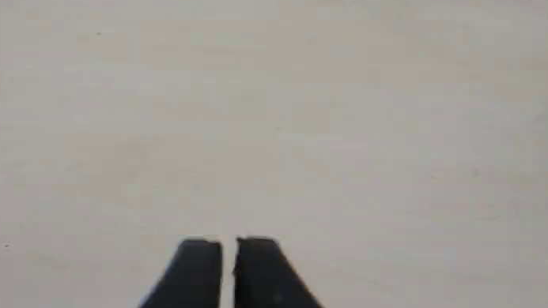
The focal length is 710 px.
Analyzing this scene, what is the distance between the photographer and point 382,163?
465mm

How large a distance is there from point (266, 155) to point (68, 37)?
190 millimetres

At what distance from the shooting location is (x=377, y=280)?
37.6 centimetres

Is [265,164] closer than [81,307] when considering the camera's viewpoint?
No

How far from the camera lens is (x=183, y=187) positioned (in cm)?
40.7

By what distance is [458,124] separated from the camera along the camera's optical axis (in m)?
0.524

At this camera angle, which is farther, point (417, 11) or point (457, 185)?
point (417, 11)

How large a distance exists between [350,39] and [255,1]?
0.095m

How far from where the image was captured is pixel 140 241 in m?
0.365

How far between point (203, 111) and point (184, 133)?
3.1cm

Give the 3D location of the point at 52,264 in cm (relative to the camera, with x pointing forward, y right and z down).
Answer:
(34.0, -10.8, 5.4)

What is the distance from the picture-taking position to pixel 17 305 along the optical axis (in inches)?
12.47

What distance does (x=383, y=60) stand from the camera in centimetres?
58.5

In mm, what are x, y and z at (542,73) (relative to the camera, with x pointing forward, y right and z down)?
(620, 226, -68)

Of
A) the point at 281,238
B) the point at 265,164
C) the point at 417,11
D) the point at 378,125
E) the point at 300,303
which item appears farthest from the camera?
the point at 417,11

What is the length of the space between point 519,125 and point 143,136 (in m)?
0.280

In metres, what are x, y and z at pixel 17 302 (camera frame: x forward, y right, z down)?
(0.318, -0.117, 0.068)

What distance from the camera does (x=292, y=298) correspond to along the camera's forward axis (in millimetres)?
95

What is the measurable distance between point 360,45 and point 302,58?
0.064 metres

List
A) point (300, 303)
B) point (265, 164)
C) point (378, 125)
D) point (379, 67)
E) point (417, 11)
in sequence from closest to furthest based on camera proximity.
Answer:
point (300, 303), point (265, 164), point (378, 125), point (379, 67), point (417, 11)

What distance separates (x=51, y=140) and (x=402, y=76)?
0.285 metres

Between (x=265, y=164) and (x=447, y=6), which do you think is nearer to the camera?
(x=265, y=164)

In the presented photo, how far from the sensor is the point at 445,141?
1.643ft
